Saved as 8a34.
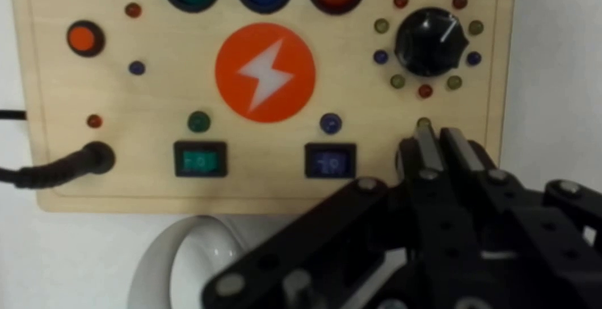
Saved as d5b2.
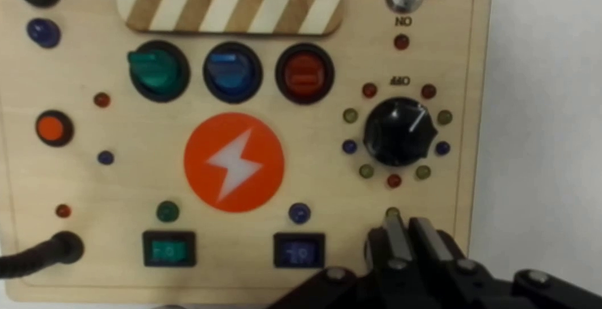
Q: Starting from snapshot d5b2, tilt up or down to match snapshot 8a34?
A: Down.
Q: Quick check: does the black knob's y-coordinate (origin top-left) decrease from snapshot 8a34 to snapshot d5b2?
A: No.
